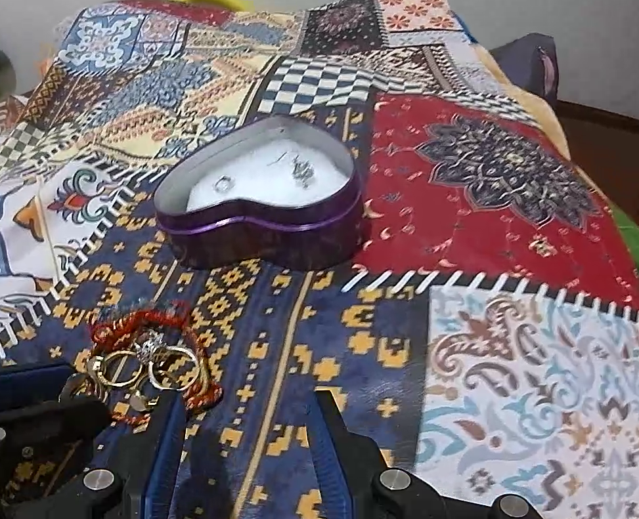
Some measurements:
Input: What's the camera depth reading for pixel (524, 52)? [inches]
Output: 43.2 inches
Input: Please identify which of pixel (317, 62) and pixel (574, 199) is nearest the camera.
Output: pixel (574, 199)
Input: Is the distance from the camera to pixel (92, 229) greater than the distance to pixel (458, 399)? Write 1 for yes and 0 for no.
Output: 1
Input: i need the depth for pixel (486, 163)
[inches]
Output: 8.6 inches
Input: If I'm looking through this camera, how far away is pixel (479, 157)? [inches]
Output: 8.8 inches
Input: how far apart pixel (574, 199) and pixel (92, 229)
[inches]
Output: 11.4 inches
